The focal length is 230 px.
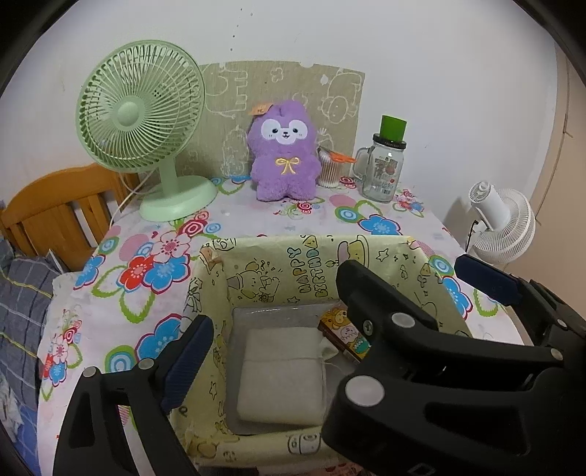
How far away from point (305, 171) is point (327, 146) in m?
0.158

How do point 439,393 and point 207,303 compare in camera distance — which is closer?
point 439,393

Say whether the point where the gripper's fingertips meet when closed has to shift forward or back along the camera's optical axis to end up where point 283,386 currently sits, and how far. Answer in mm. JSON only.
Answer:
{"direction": "forward", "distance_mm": 25}

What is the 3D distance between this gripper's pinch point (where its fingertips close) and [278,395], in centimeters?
7.6

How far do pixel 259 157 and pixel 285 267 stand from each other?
0.950 feet

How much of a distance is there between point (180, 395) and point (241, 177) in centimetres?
50.8

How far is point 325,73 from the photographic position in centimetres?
37.6

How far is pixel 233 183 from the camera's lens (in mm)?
482

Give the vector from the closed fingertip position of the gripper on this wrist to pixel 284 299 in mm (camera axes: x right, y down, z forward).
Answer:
(-10, 9, 93)

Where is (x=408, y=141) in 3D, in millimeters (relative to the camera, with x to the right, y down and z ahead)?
(313, -317, 506)

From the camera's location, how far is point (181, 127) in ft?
0.845

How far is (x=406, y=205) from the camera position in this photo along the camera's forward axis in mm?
465

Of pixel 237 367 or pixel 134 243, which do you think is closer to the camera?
pixel 237 367

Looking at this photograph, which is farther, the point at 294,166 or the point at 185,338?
the point at 294,166

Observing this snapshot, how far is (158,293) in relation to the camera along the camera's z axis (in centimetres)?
24.7

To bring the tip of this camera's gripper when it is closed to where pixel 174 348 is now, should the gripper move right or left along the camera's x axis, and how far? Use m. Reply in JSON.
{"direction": "left", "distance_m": 0.050}

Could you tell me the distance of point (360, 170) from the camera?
0.460 metres

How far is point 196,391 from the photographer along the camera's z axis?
0.349 ft

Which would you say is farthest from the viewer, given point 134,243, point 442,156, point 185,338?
point 442,156

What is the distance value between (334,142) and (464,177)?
0.509 metres

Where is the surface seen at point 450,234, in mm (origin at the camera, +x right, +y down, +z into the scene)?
(329, -45, 394)

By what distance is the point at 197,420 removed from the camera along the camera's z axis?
9.6cm

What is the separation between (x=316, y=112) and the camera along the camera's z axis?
44.3cm

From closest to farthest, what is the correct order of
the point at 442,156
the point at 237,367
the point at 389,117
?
the point at 237,367, the point at 389,117, the point at 442,156

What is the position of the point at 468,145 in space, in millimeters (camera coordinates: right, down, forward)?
(572, -364, 512)

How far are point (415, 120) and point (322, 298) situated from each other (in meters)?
0.556

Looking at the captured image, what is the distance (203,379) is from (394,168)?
0.466m
